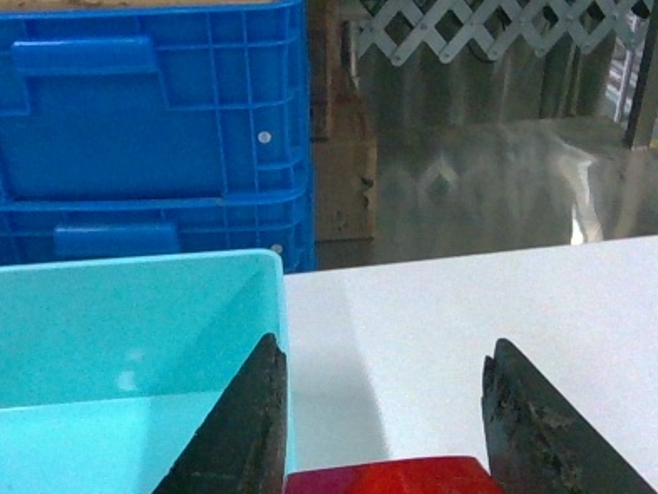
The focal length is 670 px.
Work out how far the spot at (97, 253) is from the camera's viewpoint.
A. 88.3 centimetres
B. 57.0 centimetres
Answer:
B
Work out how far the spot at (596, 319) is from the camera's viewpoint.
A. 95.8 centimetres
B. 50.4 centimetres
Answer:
B
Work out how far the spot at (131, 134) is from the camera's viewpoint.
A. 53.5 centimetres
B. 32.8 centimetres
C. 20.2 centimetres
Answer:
A
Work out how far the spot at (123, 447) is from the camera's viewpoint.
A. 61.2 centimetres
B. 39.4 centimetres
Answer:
B
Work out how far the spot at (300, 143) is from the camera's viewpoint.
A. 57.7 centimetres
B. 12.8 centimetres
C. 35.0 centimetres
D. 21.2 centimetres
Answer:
A
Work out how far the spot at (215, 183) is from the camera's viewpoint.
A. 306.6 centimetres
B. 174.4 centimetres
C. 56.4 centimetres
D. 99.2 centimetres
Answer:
C
